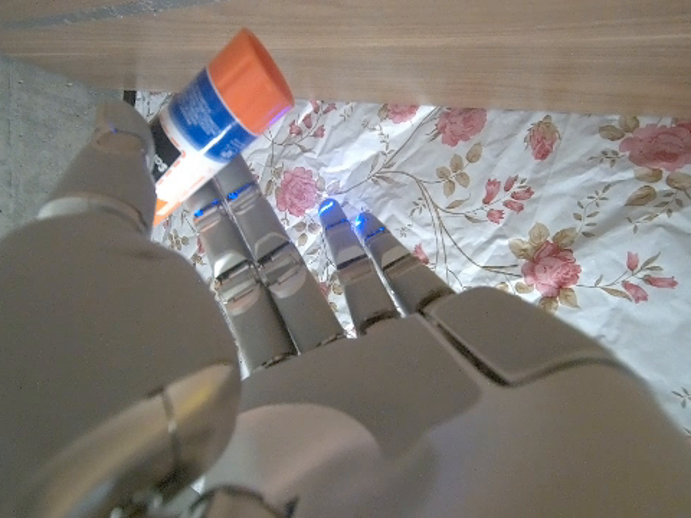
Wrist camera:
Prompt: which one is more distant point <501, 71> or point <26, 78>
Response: Point <26, 78>

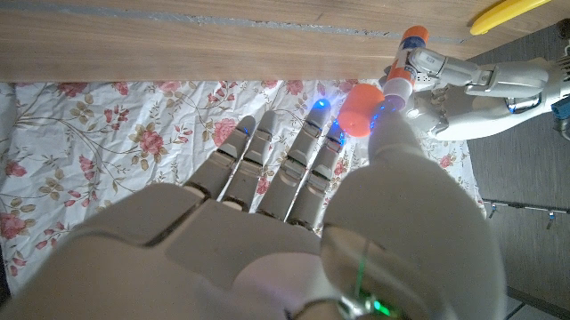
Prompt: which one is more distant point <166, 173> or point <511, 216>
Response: Point <511, 216>

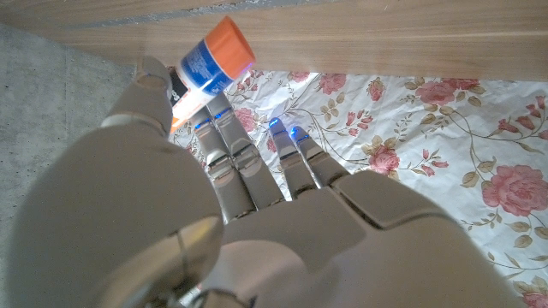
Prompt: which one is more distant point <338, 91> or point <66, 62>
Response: Point <66, 62>

